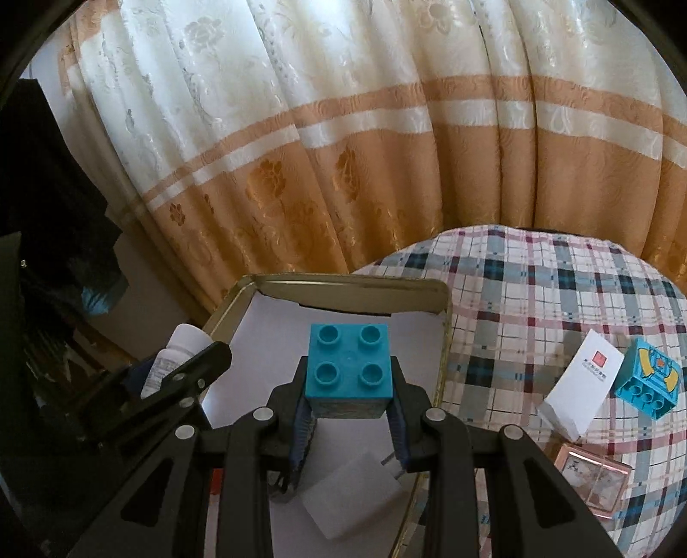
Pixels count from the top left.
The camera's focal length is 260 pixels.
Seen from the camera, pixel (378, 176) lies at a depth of 40.8 centimetres.
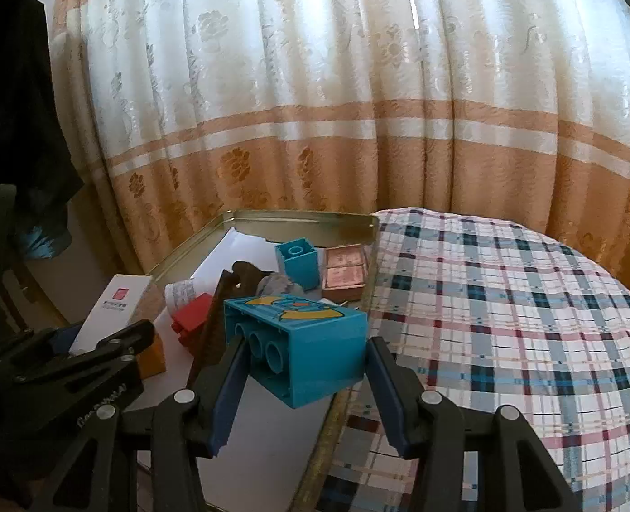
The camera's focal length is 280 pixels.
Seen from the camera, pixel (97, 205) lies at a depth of 81.9 centimetres.
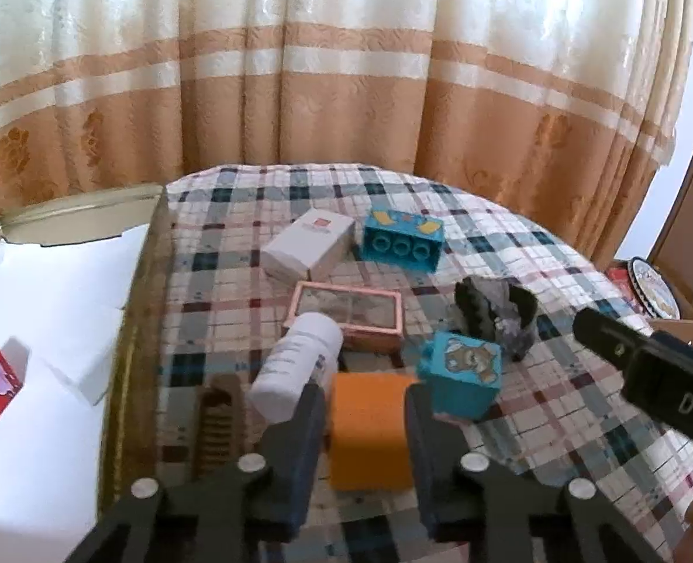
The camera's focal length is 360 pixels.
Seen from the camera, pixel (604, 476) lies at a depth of 14.2 centimetres.
